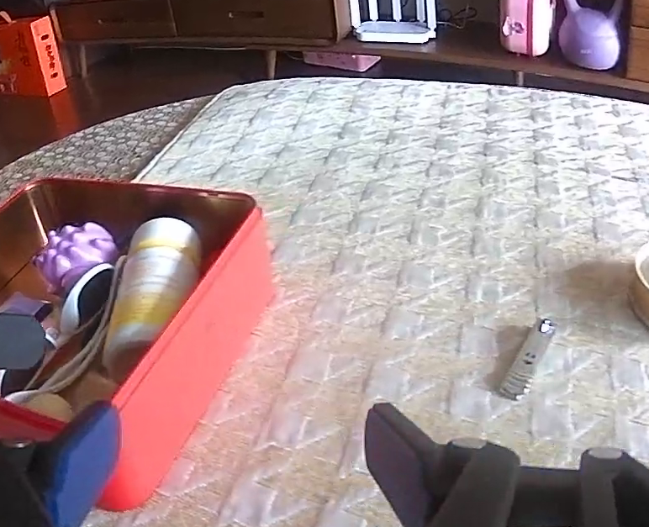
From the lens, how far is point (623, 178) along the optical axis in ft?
1.53

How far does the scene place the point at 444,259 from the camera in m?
0.40

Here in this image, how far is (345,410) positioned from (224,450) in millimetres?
63

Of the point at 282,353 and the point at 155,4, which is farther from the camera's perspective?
the point at 155,4

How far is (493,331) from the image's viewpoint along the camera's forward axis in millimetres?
345

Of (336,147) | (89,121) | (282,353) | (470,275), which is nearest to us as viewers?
(282,353)

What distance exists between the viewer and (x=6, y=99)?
7.304 feet

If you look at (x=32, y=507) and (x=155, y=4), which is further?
(x=155, y=4)

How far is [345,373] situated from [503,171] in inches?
9.66

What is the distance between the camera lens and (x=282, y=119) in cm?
57.9

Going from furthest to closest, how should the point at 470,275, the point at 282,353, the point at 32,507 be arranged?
the point at 470,275 → the point at 282,353 → the point at 32,507

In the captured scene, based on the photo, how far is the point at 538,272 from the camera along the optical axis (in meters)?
0.38

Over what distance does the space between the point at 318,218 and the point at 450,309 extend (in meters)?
0.13

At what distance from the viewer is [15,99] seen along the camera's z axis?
2214 millimetres

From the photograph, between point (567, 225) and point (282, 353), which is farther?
point (567, 225)

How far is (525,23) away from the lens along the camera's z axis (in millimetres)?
1539

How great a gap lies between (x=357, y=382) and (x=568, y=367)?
115 mm

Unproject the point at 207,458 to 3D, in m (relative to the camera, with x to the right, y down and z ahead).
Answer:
(-0.055, 0.094, 0.287)

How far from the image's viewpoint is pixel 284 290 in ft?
1.27

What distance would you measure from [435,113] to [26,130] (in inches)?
70.62

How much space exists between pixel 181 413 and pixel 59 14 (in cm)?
227.9

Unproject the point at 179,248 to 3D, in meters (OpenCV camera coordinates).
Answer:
(-0.082, -0.009, 0.347)

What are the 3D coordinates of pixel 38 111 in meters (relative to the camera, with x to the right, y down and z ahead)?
(-1.025, -0.559, 2.056)
